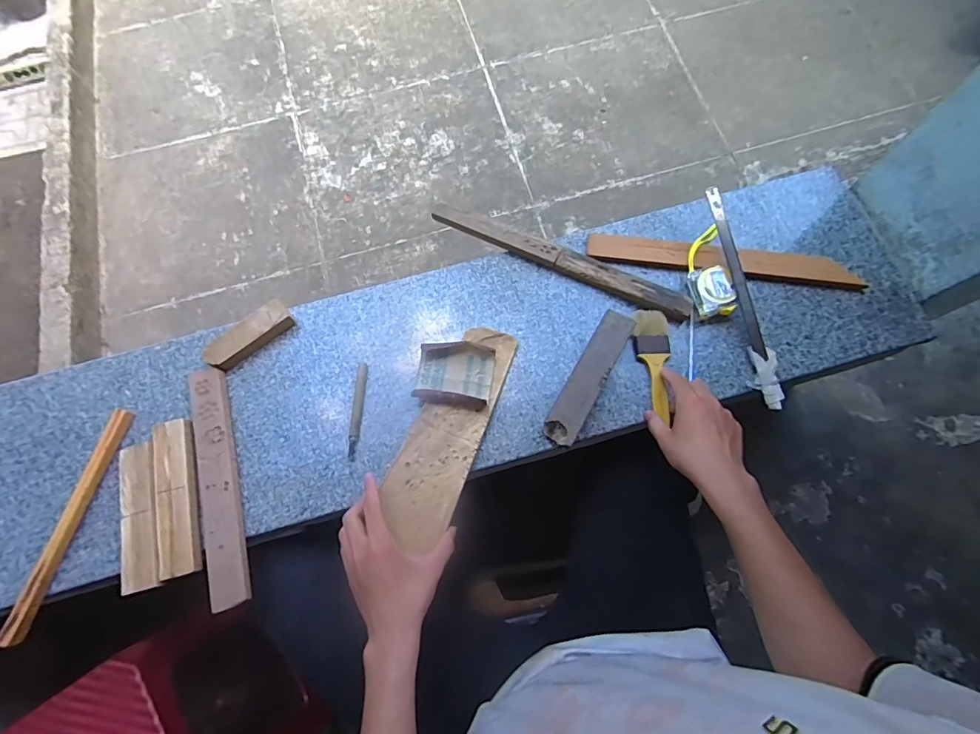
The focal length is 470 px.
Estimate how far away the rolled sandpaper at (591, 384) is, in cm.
62.2
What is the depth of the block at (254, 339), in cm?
66.2
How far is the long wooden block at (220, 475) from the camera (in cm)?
61.0
